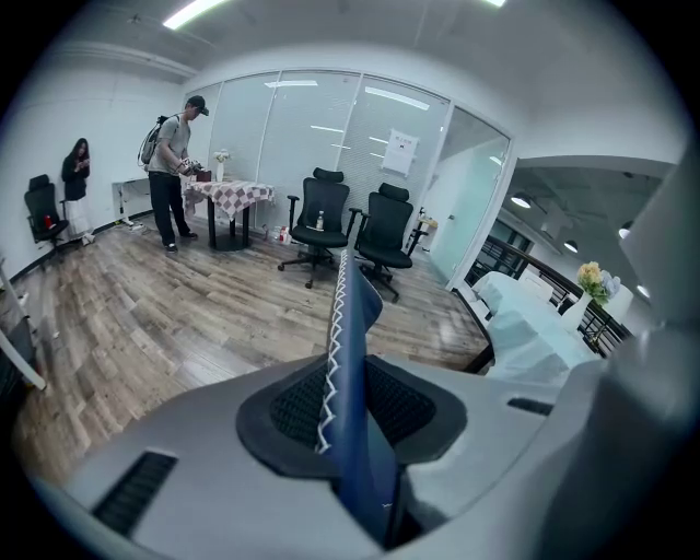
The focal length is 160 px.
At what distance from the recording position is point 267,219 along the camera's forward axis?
84.06 inches

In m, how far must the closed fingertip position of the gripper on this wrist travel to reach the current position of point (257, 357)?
0.96

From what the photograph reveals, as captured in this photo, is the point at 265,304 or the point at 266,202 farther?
the point at 266,202

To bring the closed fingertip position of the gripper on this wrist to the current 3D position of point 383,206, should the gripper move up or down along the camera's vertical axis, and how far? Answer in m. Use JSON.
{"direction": "up", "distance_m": 0.833}

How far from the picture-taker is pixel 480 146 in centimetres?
188.2

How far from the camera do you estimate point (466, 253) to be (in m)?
2.01

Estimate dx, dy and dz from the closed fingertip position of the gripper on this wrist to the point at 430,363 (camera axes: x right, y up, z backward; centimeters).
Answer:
(58.8, -57.5, -94.1)

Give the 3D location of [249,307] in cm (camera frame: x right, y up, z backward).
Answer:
(-72.3, -22.4, -110.0)

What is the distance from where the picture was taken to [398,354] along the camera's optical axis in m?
1.07

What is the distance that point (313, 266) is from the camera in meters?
1.61

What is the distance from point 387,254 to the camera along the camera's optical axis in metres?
1.50

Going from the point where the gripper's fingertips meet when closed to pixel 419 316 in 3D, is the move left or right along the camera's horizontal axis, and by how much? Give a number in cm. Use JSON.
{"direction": "right", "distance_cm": 68.6}

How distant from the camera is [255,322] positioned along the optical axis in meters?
1.01

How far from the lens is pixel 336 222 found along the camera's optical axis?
174.2 cm

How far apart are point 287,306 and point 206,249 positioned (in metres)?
1.36

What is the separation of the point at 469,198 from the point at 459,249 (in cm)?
87.9

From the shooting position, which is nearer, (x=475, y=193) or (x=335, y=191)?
(x=335, y=191)

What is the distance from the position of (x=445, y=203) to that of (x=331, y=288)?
3.12 metres

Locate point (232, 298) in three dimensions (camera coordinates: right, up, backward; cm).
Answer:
(-89.8, -15.9, -112.2)

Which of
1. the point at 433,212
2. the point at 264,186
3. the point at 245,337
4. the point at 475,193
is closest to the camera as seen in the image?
the point at 245,337

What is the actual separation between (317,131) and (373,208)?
118.6 cm

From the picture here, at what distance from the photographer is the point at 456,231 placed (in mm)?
2371

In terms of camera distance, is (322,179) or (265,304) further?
(322,179)

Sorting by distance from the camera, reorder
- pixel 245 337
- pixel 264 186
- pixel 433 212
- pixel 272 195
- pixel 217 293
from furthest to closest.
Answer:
pixel 433 212 > pixel 272 195 > pixel 264 186 > pixel 217 293 > pixel 245 337

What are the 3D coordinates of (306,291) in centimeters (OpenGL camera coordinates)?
(-37.0, -12.4, -143.9)

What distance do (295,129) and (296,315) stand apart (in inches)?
85.29

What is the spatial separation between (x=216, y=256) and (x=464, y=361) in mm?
2603
